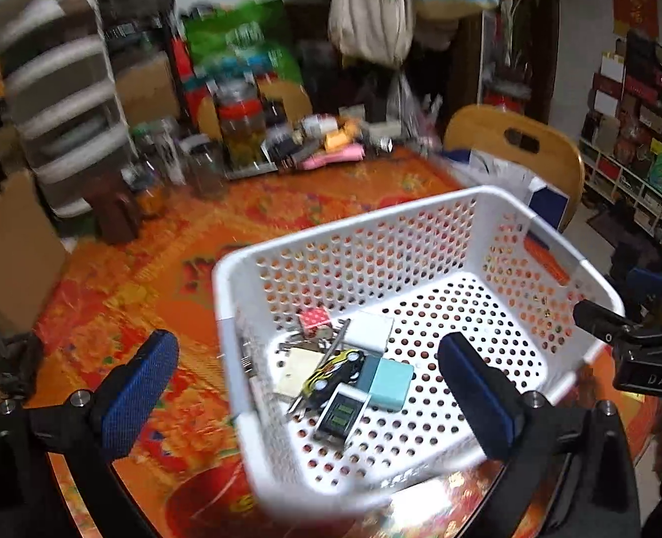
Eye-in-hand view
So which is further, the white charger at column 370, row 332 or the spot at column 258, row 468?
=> white charger at column 370, row 332
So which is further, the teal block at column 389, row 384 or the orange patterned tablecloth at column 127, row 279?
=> orange patterned tablecloth
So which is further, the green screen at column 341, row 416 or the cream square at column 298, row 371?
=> cream square
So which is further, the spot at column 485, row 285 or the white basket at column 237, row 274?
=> spot at column 485, row 285
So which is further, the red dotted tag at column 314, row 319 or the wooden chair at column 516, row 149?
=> wooden chair
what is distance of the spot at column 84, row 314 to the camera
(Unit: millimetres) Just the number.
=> 359
